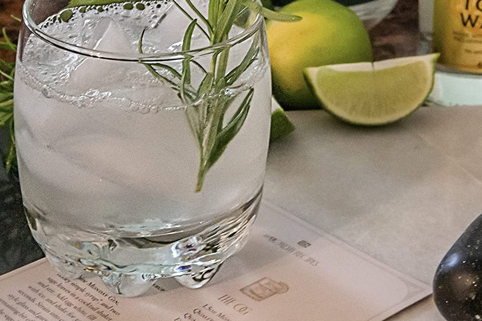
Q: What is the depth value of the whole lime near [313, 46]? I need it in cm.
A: 71.2cm or so.
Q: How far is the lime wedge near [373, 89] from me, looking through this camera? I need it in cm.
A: The lime wedge near [373, 89] sits about 70.1cm away.
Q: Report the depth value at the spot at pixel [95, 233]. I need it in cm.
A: It's about 57.0cm away.
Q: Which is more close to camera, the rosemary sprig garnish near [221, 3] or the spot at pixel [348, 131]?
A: The rosemary sprig garnish near [221, 3] is closer.
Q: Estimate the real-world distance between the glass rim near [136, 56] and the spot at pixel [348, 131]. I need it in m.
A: It comes to 0.174m.
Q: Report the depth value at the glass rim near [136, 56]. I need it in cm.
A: Maybe 54.4cm.
